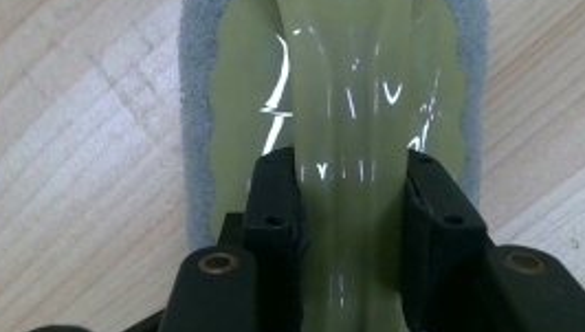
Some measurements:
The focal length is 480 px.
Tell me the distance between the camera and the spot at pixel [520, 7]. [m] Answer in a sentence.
In camera coordinates, the spot at pixel [520, 7] has a depth of 0.141 m.

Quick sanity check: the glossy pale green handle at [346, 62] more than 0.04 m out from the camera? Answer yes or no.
yes

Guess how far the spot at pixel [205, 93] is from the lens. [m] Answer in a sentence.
Looking through the camera, the spot at pixel [205, 93] is about 0.124 m away.

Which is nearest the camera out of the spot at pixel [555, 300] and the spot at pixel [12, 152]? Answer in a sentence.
In the depth comparison of the spot at pixel [555, 300] and the spot at pixel [12, 152], the closer one is the spot at pixel [555, 300].

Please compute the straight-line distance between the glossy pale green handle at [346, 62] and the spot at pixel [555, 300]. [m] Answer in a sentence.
The Euclidean distance from the glossy pale green handle at [346, 62] to the spot at pixel [555, 300] measures 0.050 m.

